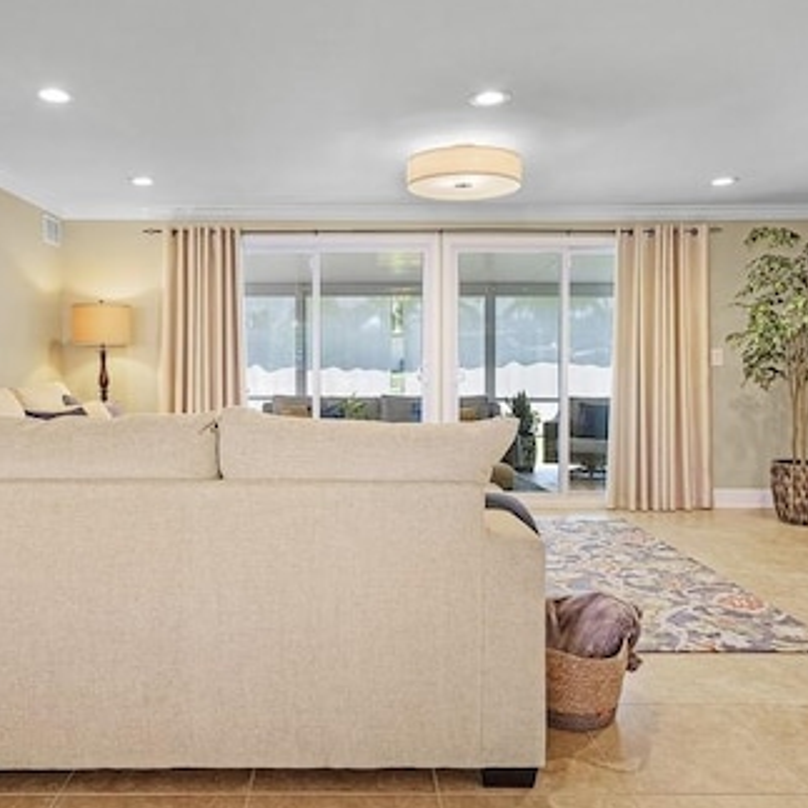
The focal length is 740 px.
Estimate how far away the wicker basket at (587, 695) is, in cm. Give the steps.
Edge pixels: (545, 671), (628, 671)
Real span: about 24.5 cm
Span in pixels = 628 - 545 = 83 px
Depth = focal length * real span / span in pixels = 740 * 24.5 / 83 = 218.4 cm
